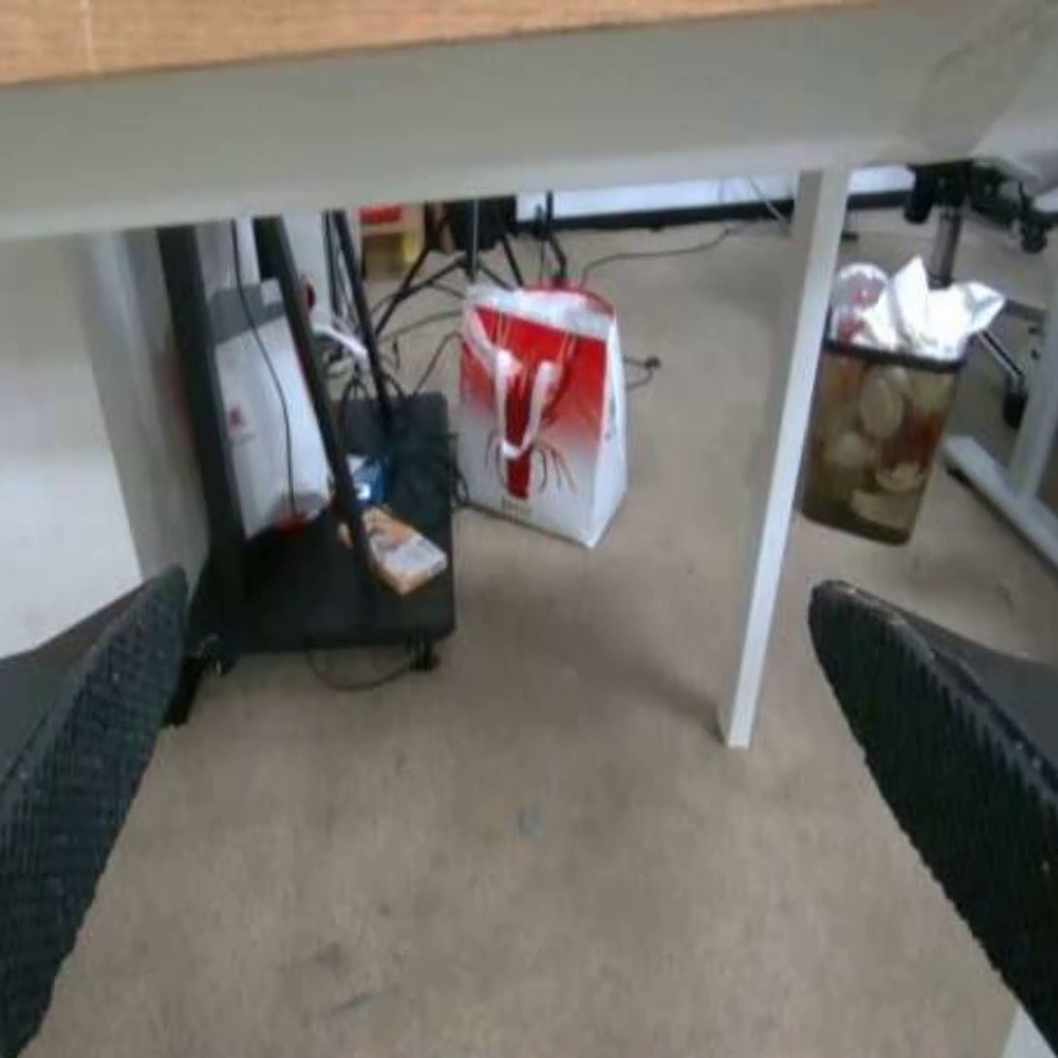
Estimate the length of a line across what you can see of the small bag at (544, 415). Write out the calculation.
Actual span ≈ 29.8 cm
Edge pixels: (461, 413), (624, 418)
Span in the image = sqrt((624 - 461)^2 + (418 - 413)^2) = 163 px
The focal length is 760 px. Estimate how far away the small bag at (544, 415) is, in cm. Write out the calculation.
Depth = focal length * actual span / span in the image = 760 * 29.8 / 163 = 138.9 cm
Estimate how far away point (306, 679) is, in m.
1.15
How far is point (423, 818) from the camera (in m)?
0.96
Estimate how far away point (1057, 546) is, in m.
1.23
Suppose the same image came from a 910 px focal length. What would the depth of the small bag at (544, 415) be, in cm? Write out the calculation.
Depth = focal length * actual span / span in the image = 910 * 29.8 / 163 = 166.4 cm
